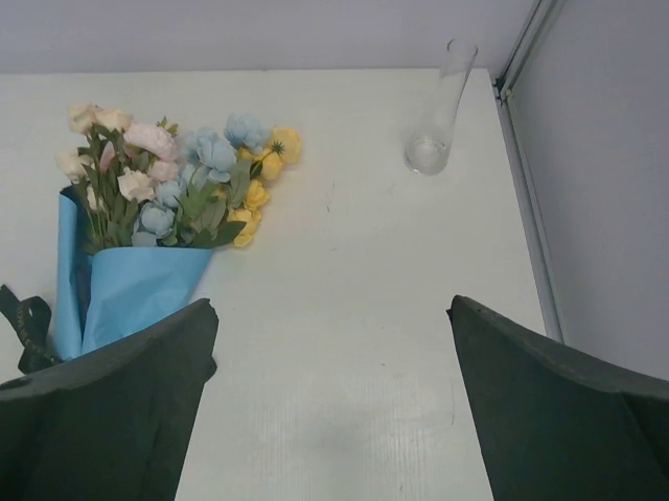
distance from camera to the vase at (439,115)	0.582 metres
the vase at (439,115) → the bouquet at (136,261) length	0.454 metres
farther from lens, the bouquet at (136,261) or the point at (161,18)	the point at (161,18)
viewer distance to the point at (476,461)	0.481 metres
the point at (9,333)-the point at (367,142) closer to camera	the point at (9,333)
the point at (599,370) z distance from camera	0.081 metres
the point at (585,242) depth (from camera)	0.540 metres
